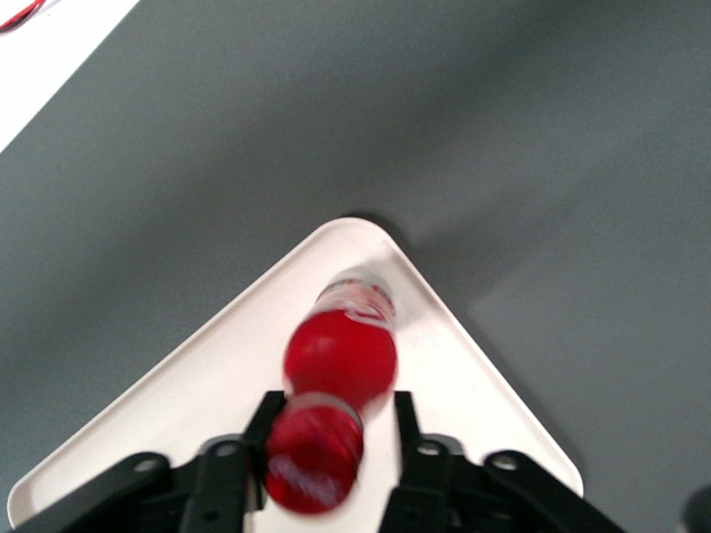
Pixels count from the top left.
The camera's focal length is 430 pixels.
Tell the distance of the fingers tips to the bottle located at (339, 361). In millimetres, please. 19 millimetres
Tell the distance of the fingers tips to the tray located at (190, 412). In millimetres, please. 213 millimetres
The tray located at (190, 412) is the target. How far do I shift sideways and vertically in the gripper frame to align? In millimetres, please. left 120 millimetres; down 78 millimetres
